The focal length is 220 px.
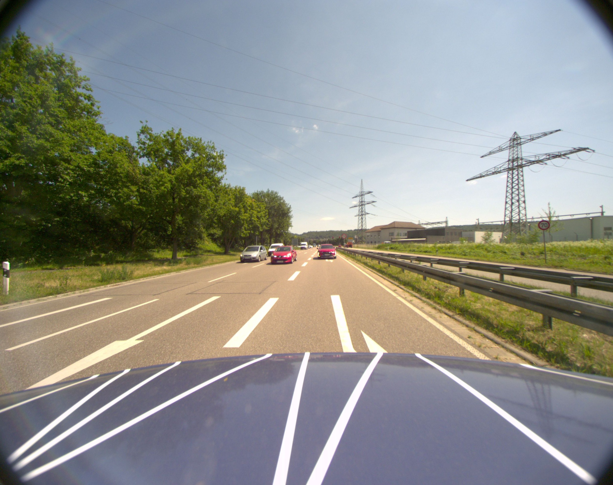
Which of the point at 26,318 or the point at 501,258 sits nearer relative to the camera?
the point at 26,318

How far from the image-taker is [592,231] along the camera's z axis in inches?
903

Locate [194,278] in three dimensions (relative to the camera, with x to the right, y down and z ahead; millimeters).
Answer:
(-6146, 1800, 11651)

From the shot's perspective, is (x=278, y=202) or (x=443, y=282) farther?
(x=278, y=202)

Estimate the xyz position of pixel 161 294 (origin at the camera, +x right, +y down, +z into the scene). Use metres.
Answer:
(-5.39, 1.81, 7.95)

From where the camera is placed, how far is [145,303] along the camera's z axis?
21.9 ft

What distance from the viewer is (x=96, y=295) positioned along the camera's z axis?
8.06 m

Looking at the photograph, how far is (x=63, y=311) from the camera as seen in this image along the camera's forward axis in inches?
241

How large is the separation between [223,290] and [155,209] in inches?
440

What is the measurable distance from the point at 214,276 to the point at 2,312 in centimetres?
692

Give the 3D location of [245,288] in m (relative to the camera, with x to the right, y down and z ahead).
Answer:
(-2.46, 1.70, 8.51)

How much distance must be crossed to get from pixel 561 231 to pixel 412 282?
32.4 m

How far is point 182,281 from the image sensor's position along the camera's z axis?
10.5 m

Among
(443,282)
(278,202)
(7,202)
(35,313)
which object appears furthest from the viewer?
(278,202)

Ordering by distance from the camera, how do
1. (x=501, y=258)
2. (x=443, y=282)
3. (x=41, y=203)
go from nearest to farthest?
(x=443, y=282), (x=41, y=203), (x=501, y=258)

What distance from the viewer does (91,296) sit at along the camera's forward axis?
26.2 ft

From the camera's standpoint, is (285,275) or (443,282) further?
(285,275)

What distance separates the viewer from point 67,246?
18.2m

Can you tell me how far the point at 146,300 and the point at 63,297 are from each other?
3368 millimetres

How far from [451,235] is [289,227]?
55.0m

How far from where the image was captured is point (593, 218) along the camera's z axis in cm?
2295

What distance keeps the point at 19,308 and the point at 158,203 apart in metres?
11.0

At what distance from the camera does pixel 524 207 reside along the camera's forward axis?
142ft
